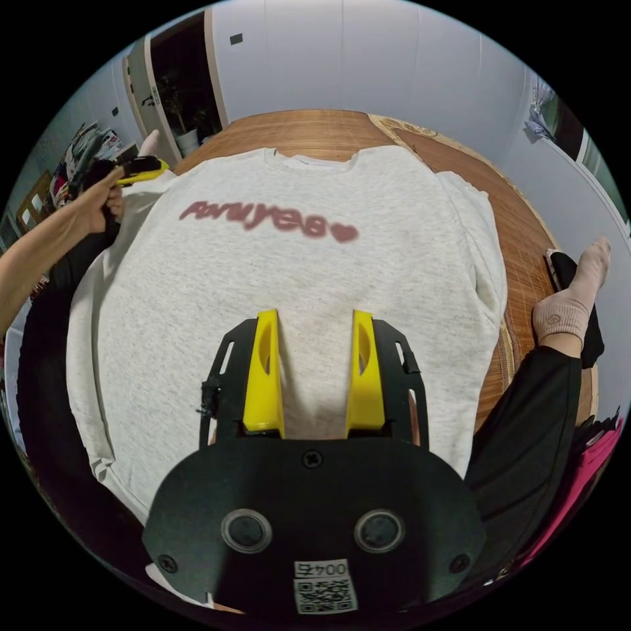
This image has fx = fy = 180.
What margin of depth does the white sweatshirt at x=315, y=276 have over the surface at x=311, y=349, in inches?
1 inch
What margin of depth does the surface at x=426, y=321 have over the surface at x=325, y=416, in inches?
1 inch
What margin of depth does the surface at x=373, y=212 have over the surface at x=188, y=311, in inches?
2 inches
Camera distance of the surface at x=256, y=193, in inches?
10 inches
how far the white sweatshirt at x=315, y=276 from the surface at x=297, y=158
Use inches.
12 inches
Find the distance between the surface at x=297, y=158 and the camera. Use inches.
12 inches
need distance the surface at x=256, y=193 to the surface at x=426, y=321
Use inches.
12 inches
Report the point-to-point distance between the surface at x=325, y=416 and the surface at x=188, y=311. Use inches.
7 inches
